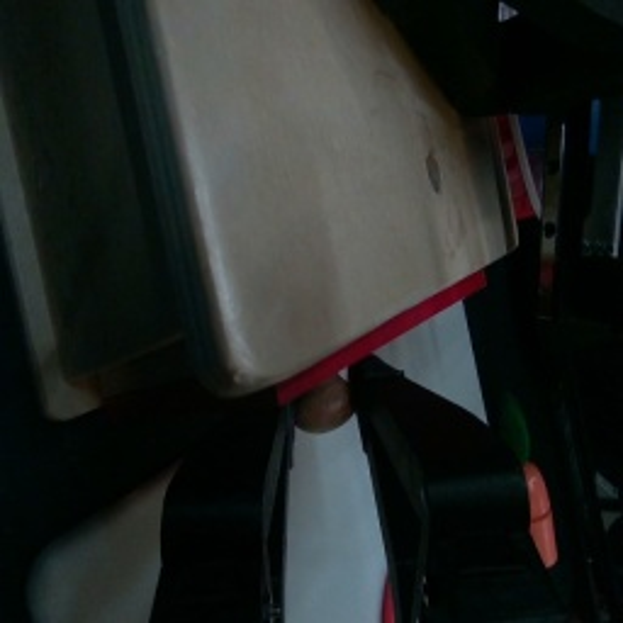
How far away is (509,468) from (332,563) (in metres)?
0.138

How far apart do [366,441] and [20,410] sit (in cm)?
10.6

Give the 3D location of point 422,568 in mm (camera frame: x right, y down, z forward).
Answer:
(22, 39, 78)

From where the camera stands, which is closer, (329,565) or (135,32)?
(135,32)

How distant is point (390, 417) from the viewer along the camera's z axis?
3.67 inches

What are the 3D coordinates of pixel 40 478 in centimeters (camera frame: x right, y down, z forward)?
(-8.3, 3.7, 11.4)

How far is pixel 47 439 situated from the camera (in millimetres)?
117

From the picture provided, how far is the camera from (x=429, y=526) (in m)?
0.072

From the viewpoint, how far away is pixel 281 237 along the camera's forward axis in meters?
0.077

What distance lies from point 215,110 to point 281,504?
8.0 centimetres

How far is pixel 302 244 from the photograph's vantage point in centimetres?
8.2

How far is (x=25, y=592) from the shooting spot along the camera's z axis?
0.357 ft

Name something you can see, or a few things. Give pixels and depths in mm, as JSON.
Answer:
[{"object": "wooden box", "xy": [268, 195], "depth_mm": 76}]

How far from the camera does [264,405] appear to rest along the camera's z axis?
10.4 centimetres

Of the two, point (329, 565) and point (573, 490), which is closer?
point (329, 565)

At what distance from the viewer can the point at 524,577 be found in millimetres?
66

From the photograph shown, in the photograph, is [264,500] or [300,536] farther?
[300,536]
